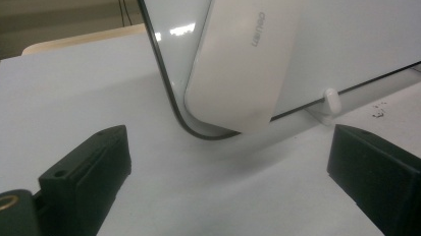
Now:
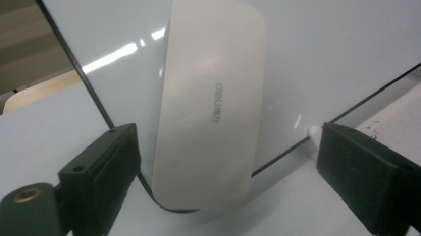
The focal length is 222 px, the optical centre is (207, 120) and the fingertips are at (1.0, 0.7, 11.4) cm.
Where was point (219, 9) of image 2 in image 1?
out of view
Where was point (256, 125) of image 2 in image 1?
[285, 64]
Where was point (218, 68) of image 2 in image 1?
[263, 0]
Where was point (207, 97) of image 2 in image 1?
[250, 21]
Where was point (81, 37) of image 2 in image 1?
out of view
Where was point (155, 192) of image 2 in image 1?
[190, 99]
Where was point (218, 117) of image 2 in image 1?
[257, 42]
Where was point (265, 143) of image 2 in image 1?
[286, 92]
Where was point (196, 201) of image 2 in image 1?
[225, 118]
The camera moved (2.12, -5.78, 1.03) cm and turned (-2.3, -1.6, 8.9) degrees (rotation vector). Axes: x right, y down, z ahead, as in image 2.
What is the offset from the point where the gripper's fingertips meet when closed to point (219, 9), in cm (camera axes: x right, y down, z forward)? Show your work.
Same point in image 1: out of view, so can't triangulate
Depth ≈ 14.2 cm
Right of the camera = (x - centre x) · depth / focal length = (219 - 207) · 14.2 / 222 = 0.8 cm
Down from the camera = (y - centre y) · depth / focal length = (9 - 120) · 14.2 / 222 = -7.1 cm
Offset = (right, down, depth) - fingertips = (0.8, -7.1, 14.2) - (1.0, 0.7, 11.4) = (-0.2, -7.8, 2.8) cm
Would closing now pinch that exact spot? no
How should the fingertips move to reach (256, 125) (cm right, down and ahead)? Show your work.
Same point in image 1: (285, 64)
Lens distortion: small
With the camera's turn undone = (285, 64) rotated by (2.3, 1.6, -8.9) degrees = (282, 42)
Parallax in y = 42 - 125 = -83 px
Pixels from centre = 42 - 120 = -78 px
Depth = (focal length · move down - pixels from centre · move ahead) / parallax = (222 · (-5.78) - (-78) · 1.03) / (-83) = (-1283.16 - (-80.34)) / (-83) = -1202.82 / (-83) = 14.5 cm
Right of the camera = (x - centre x) · depth / focal length = (256 - 207) · 14.5 / 222 = 3.2 cm
Down from the camera = (y - centre y) · depth / focal length = (125 - 120) · 14.5 / 222 = 0.3 cm
Offset = (right, down, depth) - fingertips = (3.2, 0.3, 14.5) - (1.0, 0.7, 11.4) = (2.2, -0.4, 3.1) cm
Would closing now pinch that exact spot? no
